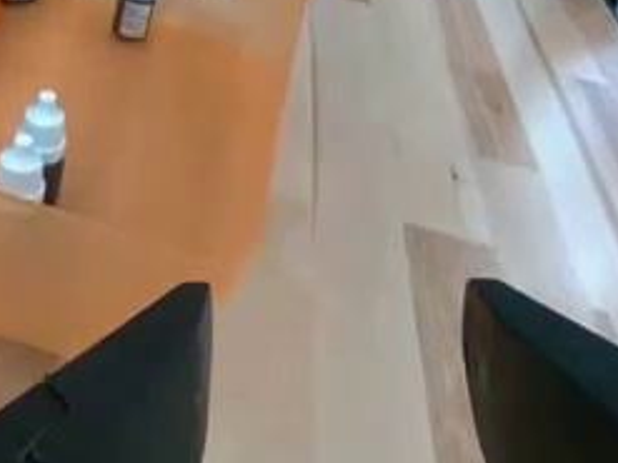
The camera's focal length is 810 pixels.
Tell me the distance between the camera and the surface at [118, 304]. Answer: 245 millimetres.
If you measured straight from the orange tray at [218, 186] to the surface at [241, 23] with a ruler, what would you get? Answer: 127 millimetres.
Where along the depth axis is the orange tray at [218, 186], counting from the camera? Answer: 361 millimetres.
